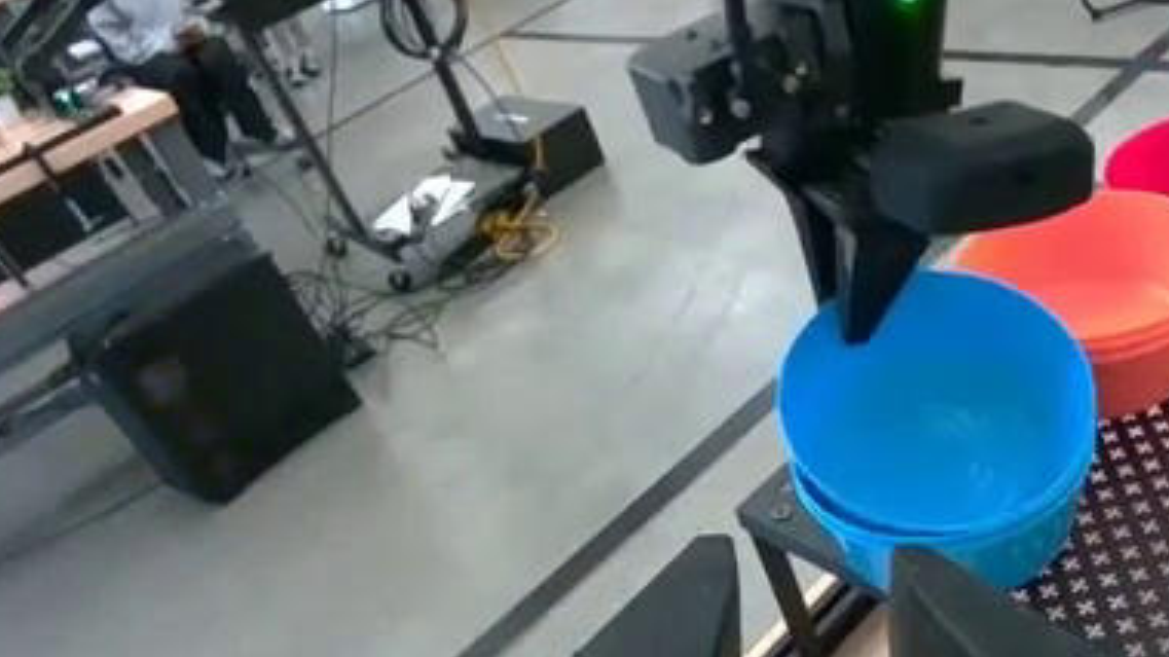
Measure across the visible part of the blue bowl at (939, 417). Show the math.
Actual size ~ 12.4 cm
Opposite edges: (778, 404), (1096, 404)
Apparent size = 1096 - 778 = 318 px
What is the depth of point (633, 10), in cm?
467.2
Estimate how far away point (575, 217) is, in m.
3.24
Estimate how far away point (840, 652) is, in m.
0.56
